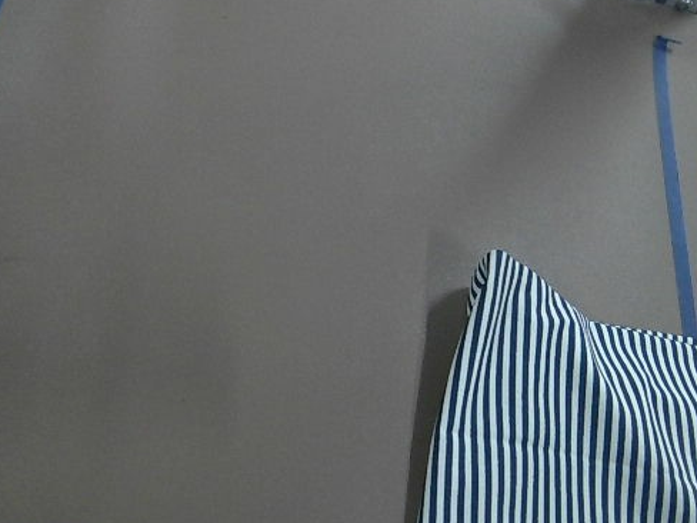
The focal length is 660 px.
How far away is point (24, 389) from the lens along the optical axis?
282 millimetres

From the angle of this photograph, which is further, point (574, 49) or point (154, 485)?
point (574, 49)

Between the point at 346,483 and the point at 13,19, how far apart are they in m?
0.295

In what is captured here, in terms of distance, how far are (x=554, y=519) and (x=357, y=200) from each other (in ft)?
0.602

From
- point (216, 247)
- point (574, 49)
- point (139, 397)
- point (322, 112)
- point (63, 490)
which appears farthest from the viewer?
point (574, 49)

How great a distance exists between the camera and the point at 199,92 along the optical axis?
0.360m

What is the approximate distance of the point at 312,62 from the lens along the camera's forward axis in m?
0.384

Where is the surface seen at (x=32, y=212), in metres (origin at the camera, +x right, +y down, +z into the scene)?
(-0.151, -0.023, 0.314)

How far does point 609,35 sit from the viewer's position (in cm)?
44.1

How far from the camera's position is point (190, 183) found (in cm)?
33.7

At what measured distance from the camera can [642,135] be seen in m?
0.413

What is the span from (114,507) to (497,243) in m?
0.229

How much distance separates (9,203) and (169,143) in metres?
0.082

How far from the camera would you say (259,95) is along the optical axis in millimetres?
367

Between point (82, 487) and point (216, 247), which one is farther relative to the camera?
point (216, 247)

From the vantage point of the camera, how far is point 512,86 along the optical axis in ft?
1.335

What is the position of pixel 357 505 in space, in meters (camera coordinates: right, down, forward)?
(0.004, 0.108, 0.291)

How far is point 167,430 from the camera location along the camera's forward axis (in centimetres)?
28.7

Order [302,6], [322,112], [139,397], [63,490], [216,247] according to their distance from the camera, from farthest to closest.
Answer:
[302,6]
[322,112]
[216,247]
[139,397]
[63,490]

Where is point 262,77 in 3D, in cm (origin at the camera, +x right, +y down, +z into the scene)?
(-4.8, -10.2, 37.3)

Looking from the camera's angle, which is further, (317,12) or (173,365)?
(317,12)

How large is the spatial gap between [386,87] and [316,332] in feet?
0.508
